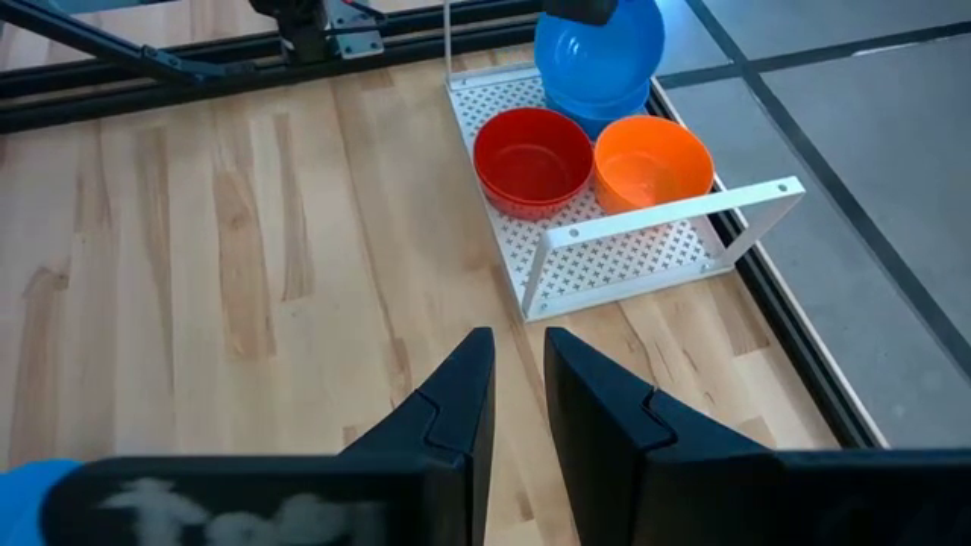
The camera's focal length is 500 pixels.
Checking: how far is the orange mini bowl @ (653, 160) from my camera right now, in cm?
53.3 centimetres.
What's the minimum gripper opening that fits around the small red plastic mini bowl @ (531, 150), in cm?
Something like 11.5 centimetres.
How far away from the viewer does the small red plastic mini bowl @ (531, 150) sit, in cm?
Roughly 53.6 centimetres.
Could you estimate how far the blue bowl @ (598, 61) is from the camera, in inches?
The camera is 20.7 inches from the blue bowl @ (598, 61).
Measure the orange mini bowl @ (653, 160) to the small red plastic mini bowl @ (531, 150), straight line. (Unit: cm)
Best guess: 13.2 centimetres.
